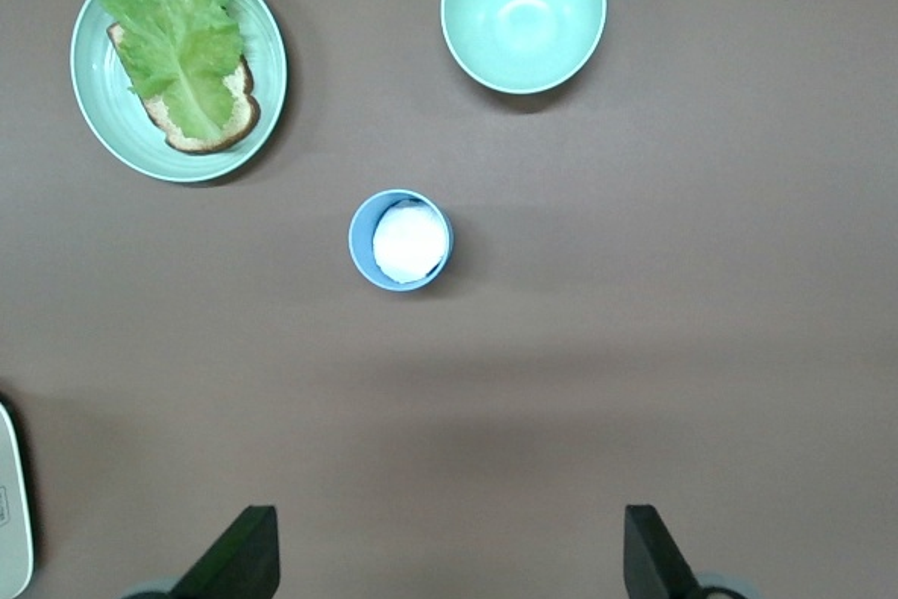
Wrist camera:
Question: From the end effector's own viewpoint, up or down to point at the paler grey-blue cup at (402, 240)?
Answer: Up

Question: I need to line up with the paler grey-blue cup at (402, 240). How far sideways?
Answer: Left 73 mm

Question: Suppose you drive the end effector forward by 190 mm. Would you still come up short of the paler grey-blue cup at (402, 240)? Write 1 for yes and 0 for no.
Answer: 1

